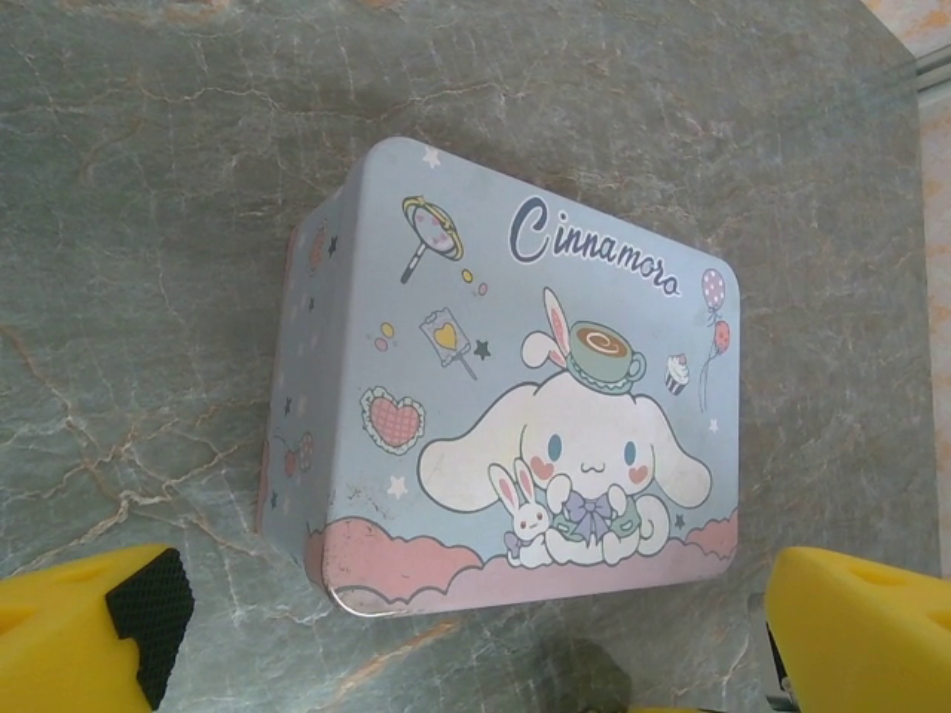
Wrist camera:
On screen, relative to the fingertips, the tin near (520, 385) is higher.
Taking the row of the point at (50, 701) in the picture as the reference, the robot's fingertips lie above it.
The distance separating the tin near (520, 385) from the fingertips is 89 mm.
